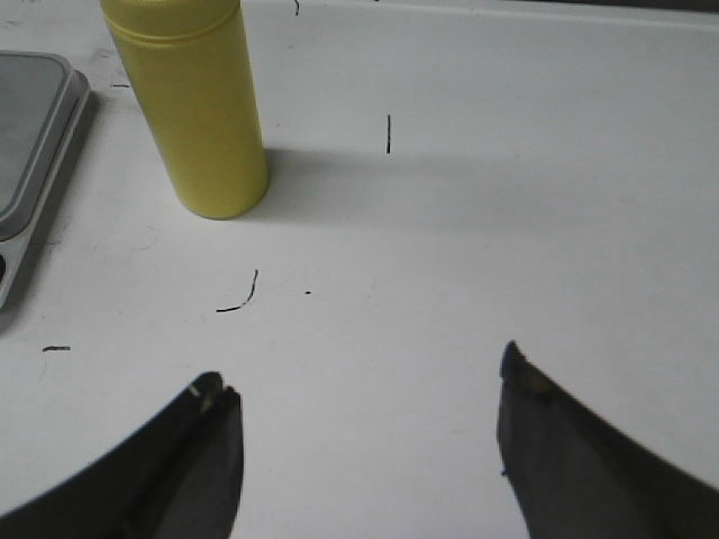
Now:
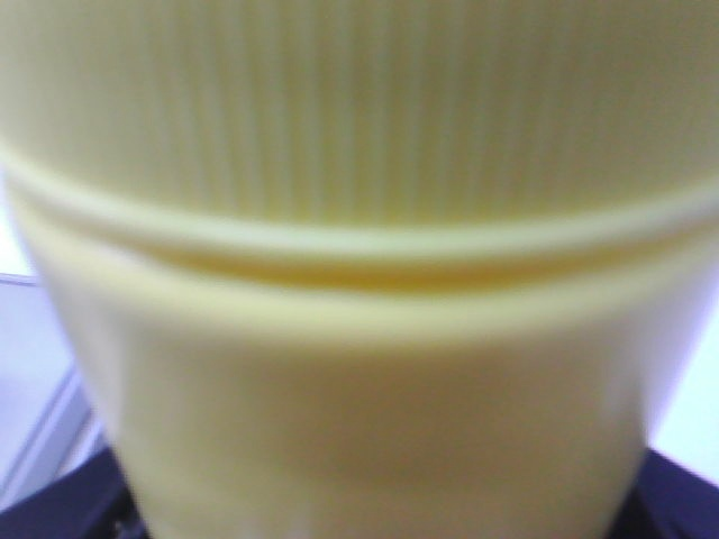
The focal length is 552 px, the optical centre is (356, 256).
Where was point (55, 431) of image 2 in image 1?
[60, 118]
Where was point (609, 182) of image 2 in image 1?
out of view
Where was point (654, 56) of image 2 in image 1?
out of view
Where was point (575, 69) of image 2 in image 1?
out of view
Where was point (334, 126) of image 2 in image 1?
out of view
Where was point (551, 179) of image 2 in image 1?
out of view
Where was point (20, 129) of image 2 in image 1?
out of view
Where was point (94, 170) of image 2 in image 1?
out of view
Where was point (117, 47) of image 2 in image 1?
out of view
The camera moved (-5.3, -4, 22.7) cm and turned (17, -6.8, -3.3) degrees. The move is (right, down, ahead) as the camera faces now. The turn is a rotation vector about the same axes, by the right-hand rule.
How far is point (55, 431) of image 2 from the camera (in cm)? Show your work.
Match in image 1: (60, 118)
Lens distortion: small
Corrected for the turn = (60, 118) rotated by (-17, 6.8, 3.3) degrees = (151, 274)
Shift in y = 274 - 431 = -157 px
Pixels from centre = 274 - 256 = 18 px
Depth = (focal length * move down - pixels from centre * move ahead) / shift = (552 * (-4) - 18 * 22.7) / (-157) = (-2208 - 408.6) / (-157) = -2616.6 / (-157) = 16.7 cm
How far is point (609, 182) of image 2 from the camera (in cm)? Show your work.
Match in image 1: out of view, so can't triangulate
Estimated depth ~ 8.1 cm
